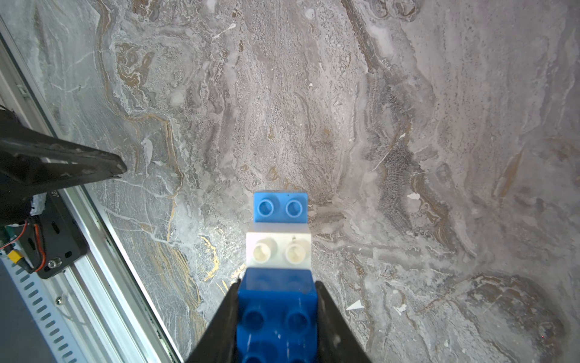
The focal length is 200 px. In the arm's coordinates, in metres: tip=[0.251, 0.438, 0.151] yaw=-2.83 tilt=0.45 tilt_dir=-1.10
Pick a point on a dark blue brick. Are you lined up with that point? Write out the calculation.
Dark blue brick: pixel (275, 317)
Spot straight below the gripper: (279, 295)
Error right in the image ≈ 0.000 m
Error up in the image ≈ 0.000 m
Image right, in the arm's axes = (cos(yaw), sin(yaw)) = (cos(-2.83), sin(-2.83)) = (-0.952, -0.307)
Image up, in the arm's axes = (-sin(yaw), cos(yaw)) = (0.307, -0.952)
Move = error right × image right + error up × image up = 0.000 × (-0.952, -0.307) + 0.000 × (0.307, -0.952) = (0.000, 0.000) m
Target = tip + move = (0.251, 0.438) + (0.000, 0.000) = (0.251, 0.438) m
Length of the move = √(0.000² + 0.000²) = 0.000 m
Lined up (within 0.02 m)? 0.000 < 0.02, so yes
